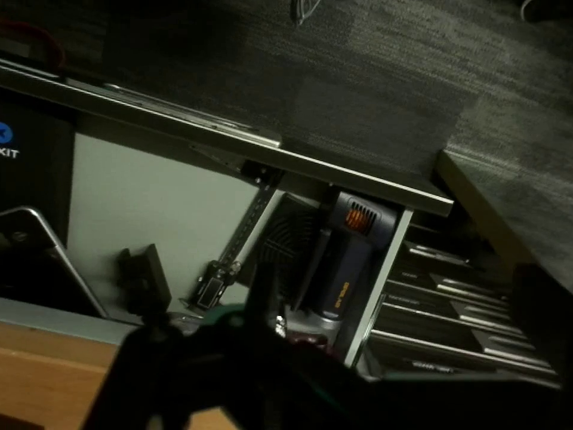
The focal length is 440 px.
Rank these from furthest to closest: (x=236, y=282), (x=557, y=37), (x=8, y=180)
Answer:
(x=557, y=37) → (x=236, y=282) → (x=8, y=180)

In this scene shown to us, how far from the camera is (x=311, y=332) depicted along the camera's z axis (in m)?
0.566

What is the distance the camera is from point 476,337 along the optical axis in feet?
2.299

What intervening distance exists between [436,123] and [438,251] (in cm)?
43.8

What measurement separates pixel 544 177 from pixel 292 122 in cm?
81.3

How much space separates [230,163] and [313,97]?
2.780 feet

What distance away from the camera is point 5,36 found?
1.184 m

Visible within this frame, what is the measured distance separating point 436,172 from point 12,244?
1158mm

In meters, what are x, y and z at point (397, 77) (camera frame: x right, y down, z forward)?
(0.322, -0.396, 1.249)

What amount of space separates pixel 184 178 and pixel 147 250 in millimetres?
93

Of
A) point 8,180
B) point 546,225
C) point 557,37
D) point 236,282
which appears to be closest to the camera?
point 8,180

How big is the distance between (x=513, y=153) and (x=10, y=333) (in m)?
1.349

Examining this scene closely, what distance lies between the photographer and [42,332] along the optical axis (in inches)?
16.93

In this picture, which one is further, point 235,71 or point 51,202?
point 235,71

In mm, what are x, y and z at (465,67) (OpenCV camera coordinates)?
(514, -423, 1231)

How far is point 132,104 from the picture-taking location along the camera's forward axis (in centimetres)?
40.9

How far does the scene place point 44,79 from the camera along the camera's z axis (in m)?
0.398

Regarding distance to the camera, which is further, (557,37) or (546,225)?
(546,225)

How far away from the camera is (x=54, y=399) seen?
0.413 meters

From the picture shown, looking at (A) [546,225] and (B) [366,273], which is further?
(A) [546,225]

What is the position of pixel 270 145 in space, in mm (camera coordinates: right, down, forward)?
(-15, -68, 428)

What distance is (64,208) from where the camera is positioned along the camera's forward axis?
494mm

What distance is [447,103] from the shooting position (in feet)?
4.173
